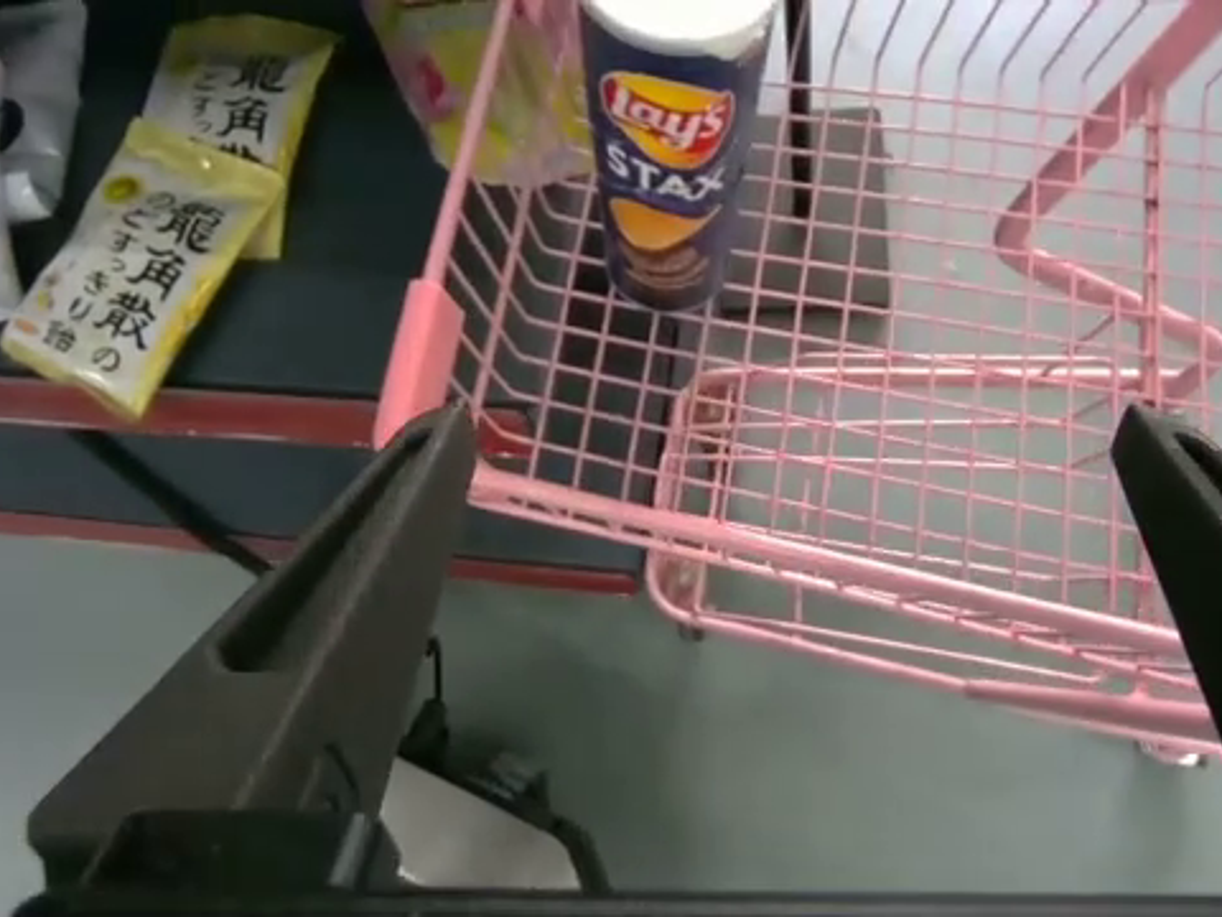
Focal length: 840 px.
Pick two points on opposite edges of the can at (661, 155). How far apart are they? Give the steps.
Physical size ~ 6.0 cm
Endpoints: (594, 155), (747, 155)
Size in pixels = 747 - 594 = 153 px
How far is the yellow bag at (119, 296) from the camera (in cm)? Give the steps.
Physical size ~ 18.5 cm
Endpoints: (68, 381), (211, 149)
Size in pixels = sqrt((211 - 68)**2 + (381 - 149)**2) = 273 px
Distance from the camera = focal length * physical size / size in pixels = 840 * 18.5 / 273 = 56.9 cm
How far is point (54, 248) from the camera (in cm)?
59.7
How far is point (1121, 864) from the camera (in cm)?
92.0
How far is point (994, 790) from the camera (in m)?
0.948
